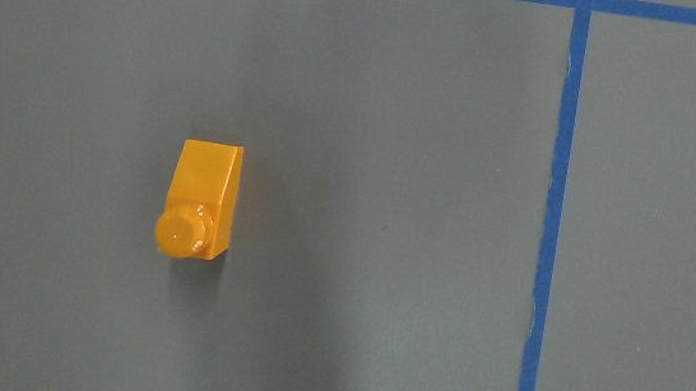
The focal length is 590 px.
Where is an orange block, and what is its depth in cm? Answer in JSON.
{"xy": [193, 229], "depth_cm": 30.8}
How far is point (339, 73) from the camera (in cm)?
36.1
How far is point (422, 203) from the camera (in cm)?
35.7
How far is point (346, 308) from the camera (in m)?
0.36
